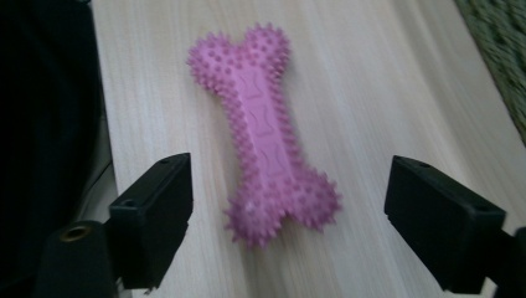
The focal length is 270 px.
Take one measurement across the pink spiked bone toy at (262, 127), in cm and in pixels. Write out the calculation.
True size ≈ 10.0 cm
Edge pixels: (242, 42), (284, 215)
Apparent size = √((284 - 242)² + (215 - 42)²) = 178 px
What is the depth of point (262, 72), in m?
0.151
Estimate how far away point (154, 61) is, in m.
0.176
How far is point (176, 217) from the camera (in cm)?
8.1
